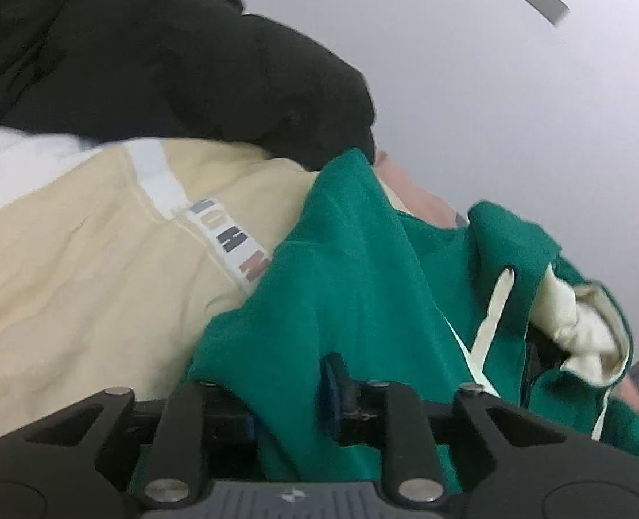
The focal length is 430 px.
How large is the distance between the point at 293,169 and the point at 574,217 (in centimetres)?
130.6

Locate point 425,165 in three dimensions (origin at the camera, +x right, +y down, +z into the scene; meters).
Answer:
(0.363, -0.319, 1.410)

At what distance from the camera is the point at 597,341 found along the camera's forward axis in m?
0.398

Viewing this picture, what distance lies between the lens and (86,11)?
23.6 cm

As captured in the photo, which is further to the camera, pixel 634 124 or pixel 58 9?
pixel 634 124

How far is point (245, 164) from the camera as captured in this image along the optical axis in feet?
1.111

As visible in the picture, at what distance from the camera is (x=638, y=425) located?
0.341 m

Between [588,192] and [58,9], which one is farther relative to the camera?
[588,192]

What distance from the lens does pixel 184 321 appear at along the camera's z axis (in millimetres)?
191

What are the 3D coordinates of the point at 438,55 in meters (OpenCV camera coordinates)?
(0.395, -0.666, 1.256)

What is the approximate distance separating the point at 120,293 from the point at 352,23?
4.571ft

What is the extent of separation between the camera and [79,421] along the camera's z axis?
0.079m

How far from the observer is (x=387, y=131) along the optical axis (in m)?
1.409

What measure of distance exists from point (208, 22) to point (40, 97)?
0.498ft

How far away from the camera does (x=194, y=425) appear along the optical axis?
81 mm

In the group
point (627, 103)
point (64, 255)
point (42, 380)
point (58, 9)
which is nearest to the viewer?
point (42, 380)

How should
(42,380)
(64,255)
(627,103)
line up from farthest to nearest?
1. (627,103)
2. (64,255)
3. (42,380)

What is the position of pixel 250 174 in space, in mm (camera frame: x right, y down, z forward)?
(-52, -65, 320)

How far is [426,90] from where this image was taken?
131.4cm

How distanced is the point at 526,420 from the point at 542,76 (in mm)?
1430

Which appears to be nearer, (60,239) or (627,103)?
(60,239)

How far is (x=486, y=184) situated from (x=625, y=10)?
0.834m
